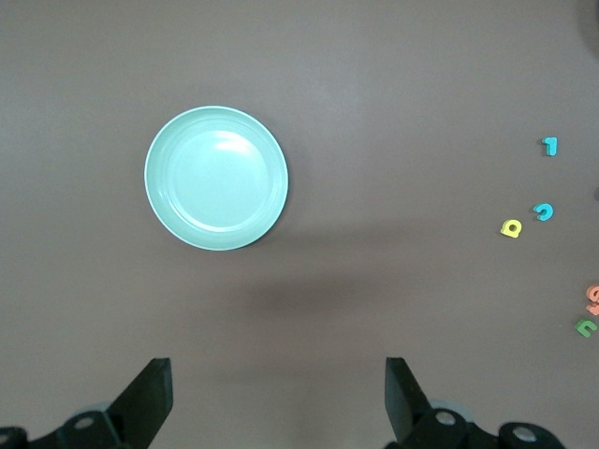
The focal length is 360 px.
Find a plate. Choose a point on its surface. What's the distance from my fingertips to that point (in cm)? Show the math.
Where the fingertips would meet: pixel (279, 365), depth ≈ 16.4 cm
Plate: pixel (217, 178), depth ≈ 51.6 cm
Forward = object depth - fingertip depth = 51.6 - 16.4 = 35.2 cm
Right of the fingertips ≈ -11.0 cm
Down from the fingertips ≈ -13.4 cm
Distance = sqrt(forward^2 + right^2 + down^2) = sqrt(35.2^2 + (-11.0)^2 + (-13.4)^2) = 39.2 cm
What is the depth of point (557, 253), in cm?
54.0
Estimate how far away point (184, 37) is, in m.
0.488
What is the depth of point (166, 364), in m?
0.148
